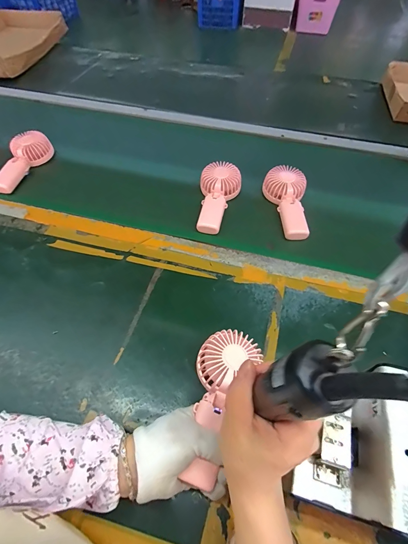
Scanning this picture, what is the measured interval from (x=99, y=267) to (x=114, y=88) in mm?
772

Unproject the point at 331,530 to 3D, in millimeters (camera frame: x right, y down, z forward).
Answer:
(140, 285, 309)

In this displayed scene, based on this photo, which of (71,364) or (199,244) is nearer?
(71,364)

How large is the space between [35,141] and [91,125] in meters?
0.164

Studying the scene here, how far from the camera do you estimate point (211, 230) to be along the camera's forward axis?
0.555 m

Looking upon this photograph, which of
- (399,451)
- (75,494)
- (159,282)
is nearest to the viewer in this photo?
(399,451)

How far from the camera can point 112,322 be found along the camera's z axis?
17.71 inches

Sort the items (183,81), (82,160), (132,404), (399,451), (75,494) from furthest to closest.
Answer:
(183,81) → (82,160) → (132,404) → (75,494) → (399,451)

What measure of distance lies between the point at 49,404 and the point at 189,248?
0.328 meters

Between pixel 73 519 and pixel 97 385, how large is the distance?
0.144m

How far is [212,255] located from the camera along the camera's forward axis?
0.525 meters

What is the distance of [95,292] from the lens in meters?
0.479

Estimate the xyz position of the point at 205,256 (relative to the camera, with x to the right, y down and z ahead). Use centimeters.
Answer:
(0.3, -2.9, 52.4)

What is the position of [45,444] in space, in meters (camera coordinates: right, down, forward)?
(-0.165, 0.180, 0.293)

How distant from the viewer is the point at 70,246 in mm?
537

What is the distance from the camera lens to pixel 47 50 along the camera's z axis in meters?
1.011

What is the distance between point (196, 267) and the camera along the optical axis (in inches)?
20.12

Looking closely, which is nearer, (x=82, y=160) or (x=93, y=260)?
(x=93, y=260)

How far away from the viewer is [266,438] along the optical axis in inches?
8.27

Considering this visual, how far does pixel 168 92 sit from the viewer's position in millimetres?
950

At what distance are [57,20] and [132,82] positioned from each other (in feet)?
1.468

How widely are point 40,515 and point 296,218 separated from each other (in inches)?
21.70

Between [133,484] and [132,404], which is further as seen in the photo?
[132,404]
